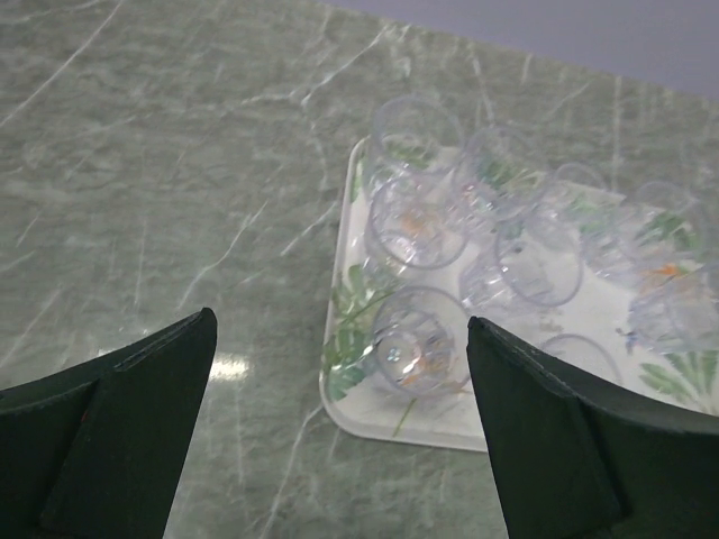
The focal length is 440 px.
Of point (x=701, y=151) and point (x=81, y=373), the camera is farther from point (x=701, y=151).
By my estimate, point (x=598, y=314) is 476 mm from the camera.
Point (x=51, y=204) has a depth from the camera of 377 mm.
Seen from the camera, point (x=495, y=380) lies at a depth of 119 mm.
The camera sees point (x=320, y=61) at a depth of 504 mm.
In camera coordinates, point (x=465, y=319) has a depth of 433 mm.
